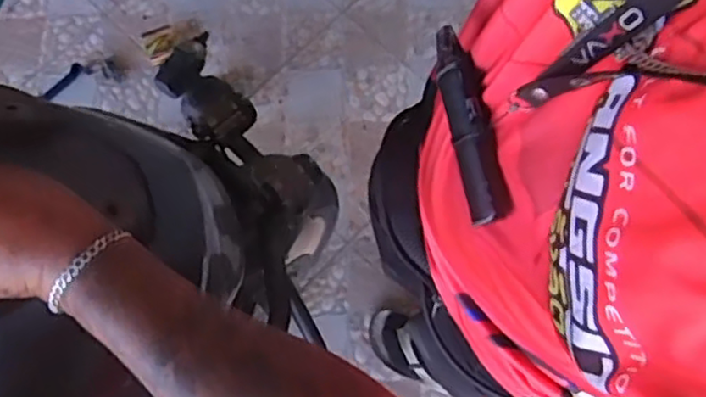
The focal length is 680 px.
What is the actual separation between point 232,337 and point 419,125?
31.3 centimetres

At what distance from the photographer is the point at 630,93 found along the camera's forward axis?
27.3cm

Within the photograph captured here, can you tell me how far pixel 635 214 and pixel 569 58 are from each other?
0.290 feet

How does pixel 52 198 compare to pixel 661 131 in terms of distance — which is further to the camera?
pixel 52 198

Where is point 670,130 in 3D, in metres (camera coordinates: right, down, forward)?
(0.112, -0.024, 0.243)

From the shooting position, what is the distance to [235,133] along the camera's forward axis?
813mm

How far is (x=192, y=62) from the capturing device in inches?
52.86

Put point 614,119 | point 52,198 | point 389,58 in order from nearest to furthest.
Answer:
point 614,119 → point 52,198 → point 389,58

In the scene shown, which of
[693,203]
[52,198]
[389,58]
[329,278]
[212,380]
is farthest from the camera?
[389,58]

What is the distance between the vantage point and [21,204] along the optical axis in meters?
0.381

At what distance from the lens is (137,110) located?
5.123 feet

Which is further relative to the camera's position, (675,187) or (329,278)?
(329,278)

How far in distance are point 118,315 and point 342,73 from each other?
126.4cm

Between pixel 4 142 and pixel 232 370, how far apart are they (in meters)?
0.288

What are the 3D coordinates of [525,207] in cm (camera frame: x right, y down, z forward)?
(9.2, 0.5, 36.6)

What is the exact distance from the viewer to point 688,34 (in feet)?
0.802

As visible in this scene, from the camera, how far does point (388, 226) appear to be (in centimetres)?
62.3

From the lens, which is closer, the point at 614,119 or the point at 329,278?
the point at 614,119

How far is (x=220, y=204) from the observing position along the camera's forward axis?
0.771 meters

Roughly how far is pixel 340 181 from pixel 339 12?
432 millimetres

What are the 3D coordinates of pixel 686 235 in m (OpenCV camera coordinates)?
(0.110, 0.012, 0.227)

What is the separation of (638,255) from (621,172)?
37 mm

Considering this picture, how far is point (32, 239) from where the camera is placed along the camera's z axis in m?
0.379
